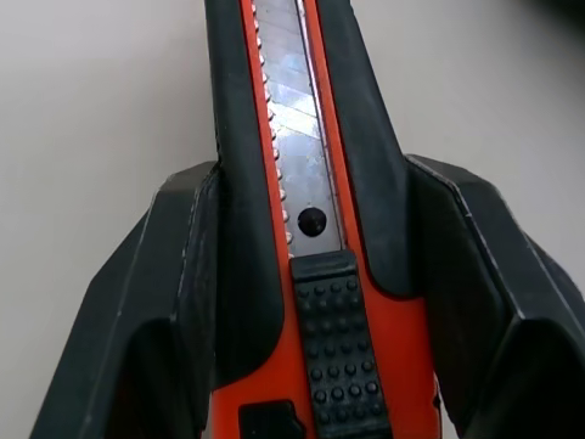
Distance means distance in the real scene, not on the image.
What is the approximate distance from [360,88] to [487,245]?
38mm

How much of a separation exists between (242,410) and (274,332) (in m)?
0.01

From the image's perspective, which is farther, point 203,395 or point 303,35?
point 303,35

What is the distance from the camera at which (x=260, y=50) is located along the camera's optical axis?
90 mm

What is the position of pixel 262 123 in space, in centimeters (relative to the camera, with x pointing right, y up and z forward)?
(-0.5, 1.7, 8.4)

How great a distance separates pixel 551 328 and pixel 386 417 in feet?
0.09

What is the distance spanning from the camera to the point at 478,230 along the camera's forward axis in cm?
6.3

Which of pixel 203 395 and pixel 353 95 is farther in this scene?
pixel 353 95

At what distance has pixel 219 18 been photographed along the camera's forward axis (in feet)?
0.30

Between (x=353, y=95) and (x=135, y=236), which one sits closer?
(x=135, y=236)

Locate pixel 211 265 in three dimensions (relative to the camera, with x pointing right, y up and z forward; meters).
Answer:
(-0.012, -0.007, 0.070)

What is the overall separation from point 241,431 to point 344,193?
39 mm

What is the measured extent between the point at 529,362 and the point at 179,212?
0.05 m

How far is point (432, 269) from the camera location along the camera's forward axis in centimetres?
7.1

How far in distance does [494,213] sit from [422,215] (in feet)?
0.04

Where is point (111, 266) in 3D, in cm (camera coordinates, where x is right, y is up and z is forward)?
(-2.4, -0.6, 6.2)

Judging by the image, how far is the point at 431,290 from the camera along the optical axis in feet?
0.24

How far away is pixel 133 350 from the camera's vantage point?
0.183ft

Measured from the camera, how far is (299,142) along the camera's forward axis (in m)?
0.08

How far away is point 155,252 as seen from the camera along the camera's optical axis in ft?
0.20

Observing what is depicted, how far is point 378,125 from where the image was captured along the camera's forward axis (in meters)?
0.08
